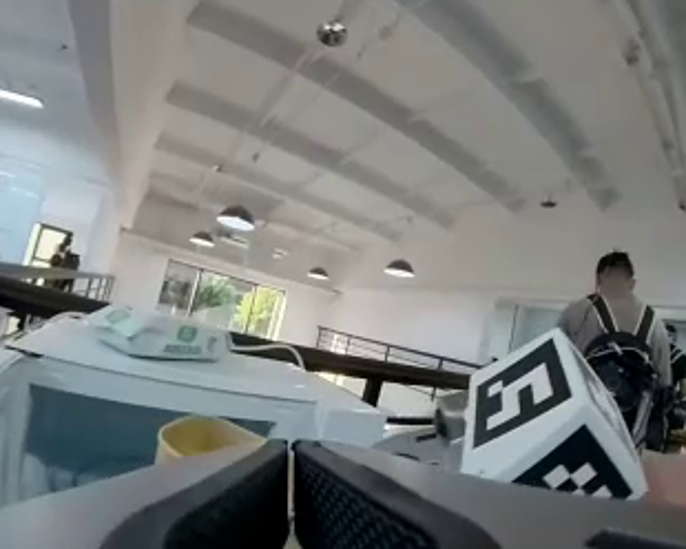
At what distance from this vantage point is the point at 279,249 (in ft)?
21.20

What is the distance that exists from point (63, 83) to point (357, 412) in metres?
5.70

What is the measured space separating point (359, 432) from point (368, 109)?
401.1 cm

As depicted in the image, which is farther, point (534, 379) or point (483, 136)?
point (483, 136)

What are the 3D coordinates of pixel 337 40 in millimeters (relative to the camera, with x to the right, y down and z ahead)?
(6, -1528, 1948)

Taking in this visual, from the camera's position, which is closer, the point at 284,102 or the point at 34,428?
the point at 34,428

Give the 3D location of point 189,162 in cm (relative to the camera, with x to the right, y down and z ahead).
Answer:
(-269.1, -202.3, 538.1)

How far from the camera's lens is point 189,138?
5.04m

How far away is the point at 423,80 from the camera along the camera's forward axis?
3.33m

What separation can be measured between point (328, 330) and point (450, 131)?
4.30 metres

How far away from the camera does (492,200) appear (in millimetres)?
5609

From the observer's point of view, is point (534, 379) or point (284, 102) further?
point (284, 102)

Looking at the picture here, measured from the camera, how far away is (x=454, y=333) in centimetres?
598.6

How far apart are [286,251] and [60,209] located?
406.9 centimetres

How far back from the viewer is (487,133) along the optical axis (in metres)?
3.98

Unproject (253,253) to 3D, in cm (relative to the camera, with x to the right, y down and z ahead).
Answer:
(-171.6, -41.1, 626.7)

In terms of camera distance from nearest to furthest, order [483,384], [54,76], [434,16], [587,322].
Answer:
[483,384] < [587,322] < [434,16] < [54,76]

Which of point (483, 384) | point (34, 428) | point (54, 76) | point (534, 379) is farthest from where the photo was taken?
point (54, 76)

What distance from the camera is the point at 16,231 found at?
344.8 cm

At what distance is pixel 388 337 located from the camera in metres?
6.55

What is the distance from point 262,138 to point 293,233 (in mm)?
2302

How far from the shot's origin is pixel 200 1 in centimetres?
249.3

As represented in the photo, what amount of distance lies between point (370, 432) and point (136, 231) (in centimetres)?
640.1
